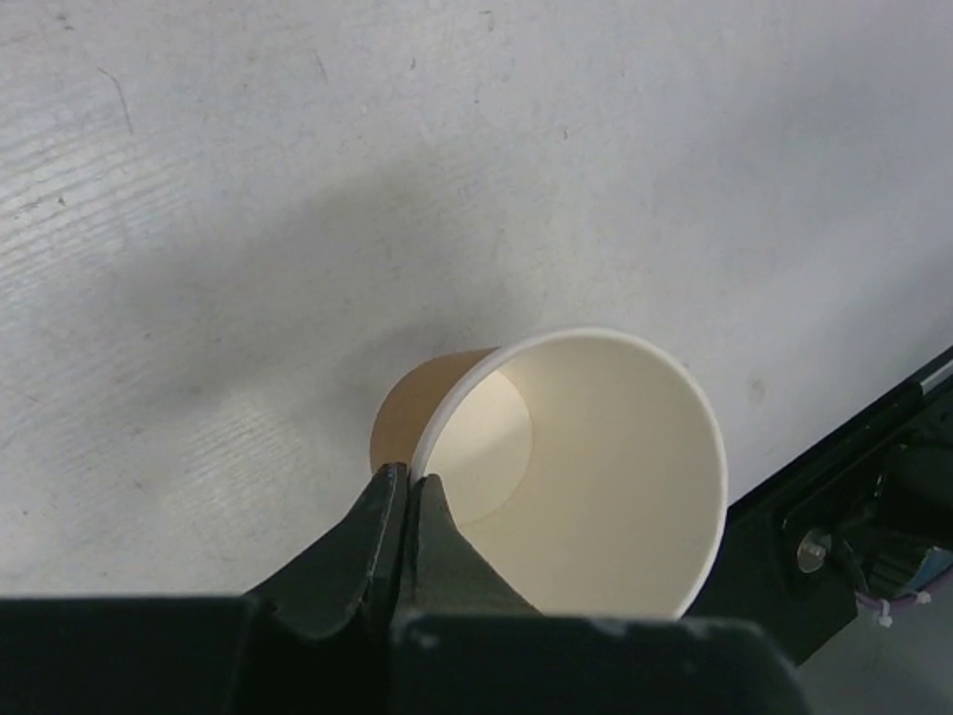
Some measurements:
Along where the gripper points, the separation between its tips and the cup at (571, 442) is 0.044 meters.
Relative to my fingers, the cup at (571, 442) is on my right.
